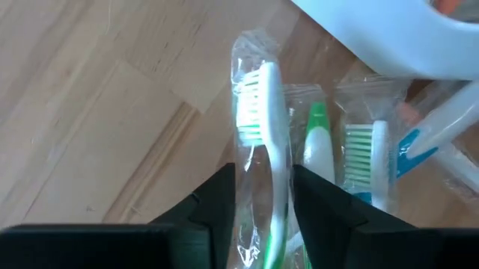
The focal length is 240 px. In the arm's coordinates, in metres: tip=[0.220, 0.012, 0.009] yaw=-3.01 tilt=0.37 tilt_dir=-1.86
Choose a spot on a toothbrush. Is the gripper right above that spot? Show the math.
Toothbrush: at (454, 116)
Where the gripper would land: (263, 178)
Gap right in the image ≈ 0.078 m
Gap up in the image ≈ 0.028 m
Image right, in the arm's axes = (cos(yaw), sin(yaw)) = (cos(-3.01), sin(-3.01)) = (-0.991, -0.131)
Image up, in the arm's axes = (-sin(yaw), cos(yaw)) = (0.131, -0.991)
Move = gap right · image right + gap up · image up = 0.078 · (-0.991, -0.131) + 0.028 · (0.131, -0.991) = (-0.074, -0.038) m
Goal = tip + move = (0.220, 0.012) + (-0.074, -0.038) = (0.146, -0.026) m
Distance to move = √((-0.074)² + (-0.038)²) = 0.083 m
Lined up (within 0.02 m)? 0.083 ≥ 0.02, so no
